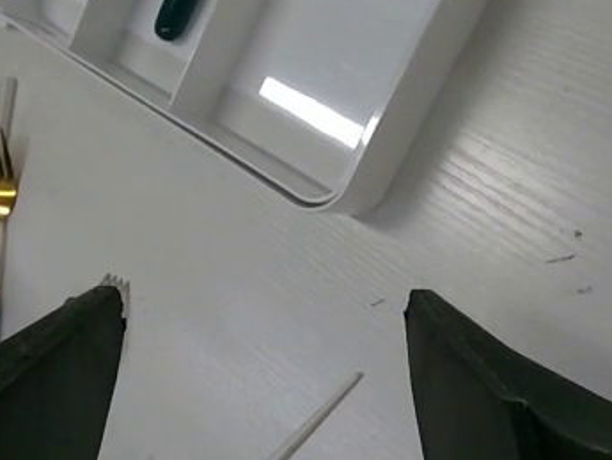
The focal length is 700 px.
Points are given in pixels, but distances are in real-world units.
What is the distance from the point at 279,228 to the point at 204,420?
0.108 metres

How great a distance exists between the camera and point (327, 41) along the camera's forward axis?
32.3 centimetres

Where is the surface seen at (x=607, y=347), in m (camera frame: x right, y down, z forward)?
(0.114, 0.044, 0.266)

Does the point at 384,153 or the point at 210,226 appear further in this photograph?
the point at 210,226

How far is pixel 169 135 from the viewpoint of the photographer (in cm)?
37.7

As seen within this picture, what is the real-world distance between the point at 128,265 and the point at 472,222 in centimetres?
19.6

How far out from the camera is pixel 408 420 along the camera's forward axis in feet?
1.001

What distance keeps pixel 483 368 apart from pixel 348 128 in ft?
0.747

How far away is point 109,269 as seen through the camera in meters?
0.397

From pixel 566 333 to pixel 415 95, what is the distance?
0.363 feet

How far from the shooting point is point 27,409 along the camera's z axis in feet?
0.318

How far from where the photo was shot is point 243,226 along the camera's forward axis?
1.151 ft

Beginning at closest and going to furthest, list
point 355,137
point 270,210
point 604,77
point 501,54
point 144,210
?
1. point 604,77
2. point 501,54
3. point 355,137
4. point 270,210
5. point 144,210

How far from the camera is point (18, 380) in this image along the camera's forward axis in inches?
3.70

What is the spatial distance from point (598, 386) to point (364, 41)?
174 millimetres

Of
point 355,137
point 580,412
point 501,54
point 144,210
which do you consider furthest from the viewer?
point 144,210

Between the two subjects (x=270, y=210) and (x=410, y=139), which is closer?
(x=410, y=139)

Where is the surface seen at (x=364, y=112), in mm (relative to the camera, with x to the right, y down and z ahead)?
(26, -53, 313)

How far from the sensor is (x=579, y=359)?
0.889 ft

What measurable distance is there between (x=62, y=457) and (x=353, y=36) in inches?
9.73

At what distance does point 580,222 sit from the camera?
272 millimetres

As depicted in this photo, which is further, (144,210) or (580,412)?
(144,210)

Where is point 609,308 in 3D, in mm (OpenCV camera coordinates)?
(115, 29, 266)
